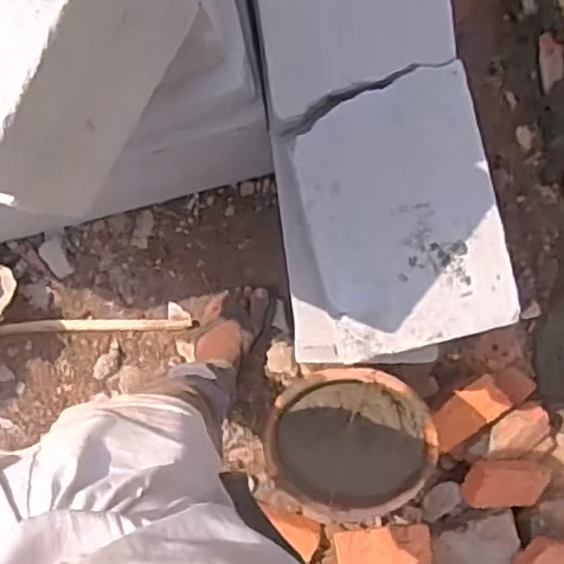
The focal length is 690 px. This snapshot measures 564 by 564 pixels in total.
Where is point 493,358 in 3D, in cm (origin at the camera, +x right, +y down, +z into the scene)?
(38.1, 14.7, 134.0)

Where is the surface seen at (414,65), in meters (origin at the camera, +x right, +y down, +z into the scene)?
(0.131, -0.218, 0.790)

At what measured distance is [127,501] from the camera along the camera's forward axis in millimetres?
413

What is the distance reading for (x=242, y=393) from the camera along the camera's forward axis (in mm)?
1226

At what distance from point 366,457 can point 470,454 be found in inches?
11.34

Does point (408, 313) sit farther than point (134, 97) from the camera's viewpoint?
Yes

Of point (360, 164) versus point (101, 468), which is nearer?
point (101, 468)

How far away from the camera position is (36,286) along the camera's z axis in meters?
1.238

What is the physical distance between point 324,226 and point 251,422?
1.722 feet

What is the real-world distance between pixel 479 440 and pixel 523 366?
0.183 metres

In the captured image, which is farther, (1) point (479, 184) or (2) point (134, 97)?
(1) point (479, 184)

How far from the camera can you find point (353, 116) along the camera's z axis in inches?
31.58

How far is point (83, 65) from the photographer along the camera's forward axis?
0.435 metres

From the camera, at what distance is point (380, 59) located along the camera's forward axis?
79.7 centimetres

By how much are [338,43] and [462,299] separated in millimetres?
305

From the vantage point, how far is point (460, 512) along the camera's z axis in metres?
1.234

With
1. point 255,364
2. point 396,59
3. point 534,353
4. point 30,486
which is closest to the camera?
point 30,486

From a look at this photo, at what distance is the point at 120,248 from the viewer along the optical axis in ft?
4.076

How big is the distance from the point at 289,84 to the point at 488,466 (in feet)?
2.546

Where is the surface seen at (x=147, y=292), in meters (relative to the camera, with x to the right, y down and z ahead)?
(-0.243, 0.019, 1.236)

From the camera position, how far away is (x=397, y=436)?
3.514 ft

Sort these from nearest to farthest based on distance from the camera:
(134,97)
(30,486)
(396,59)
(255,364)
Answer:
1. (30,486)
2. (134,97)
3. (396,59)
4. (255,364)

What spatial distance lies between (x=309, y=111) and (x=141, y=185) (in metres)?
0.483
